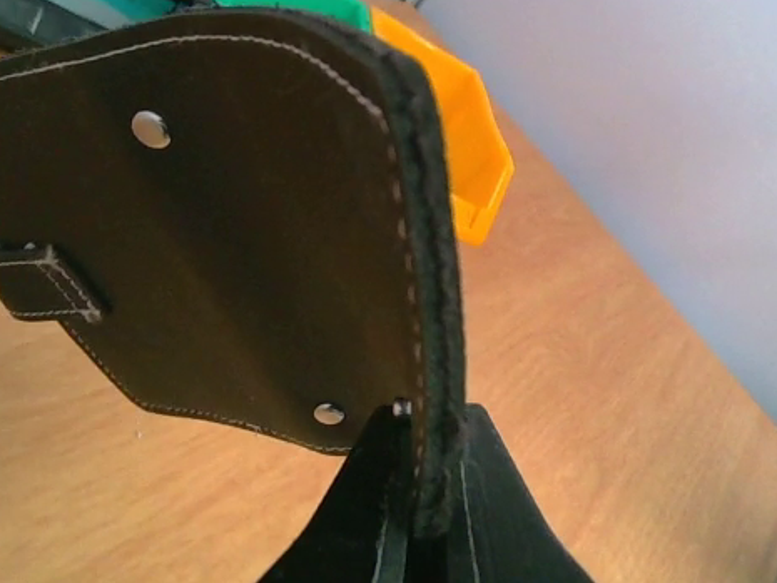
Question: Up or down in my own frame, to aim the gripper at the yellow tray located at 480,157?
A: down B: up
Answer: A

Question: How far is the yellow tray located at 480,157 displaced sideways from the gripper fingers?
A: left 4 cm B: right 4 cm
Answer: B

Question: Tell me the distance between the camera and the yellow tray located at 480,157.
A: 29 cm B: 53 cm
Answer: B

